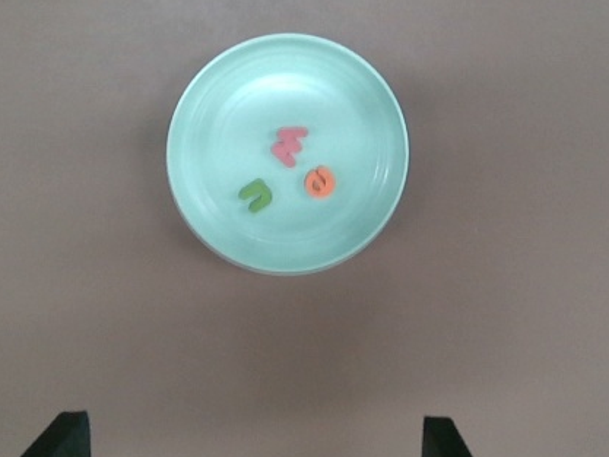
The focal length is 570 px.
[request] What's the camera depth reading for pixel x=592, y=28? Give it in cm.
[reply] 47.4 cm
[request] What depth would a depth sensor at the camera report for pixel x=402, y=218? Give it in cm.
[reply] 51.3 cm
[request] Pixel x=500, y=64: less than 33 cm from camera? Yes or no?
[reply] no
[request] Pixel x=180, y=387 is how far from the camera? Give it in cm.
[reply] 55.0 cm
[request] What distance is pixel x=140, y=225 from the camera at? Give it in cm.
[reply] 49.9 cm
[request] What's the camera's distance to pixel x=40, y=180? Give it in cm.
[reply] 48.1 cm
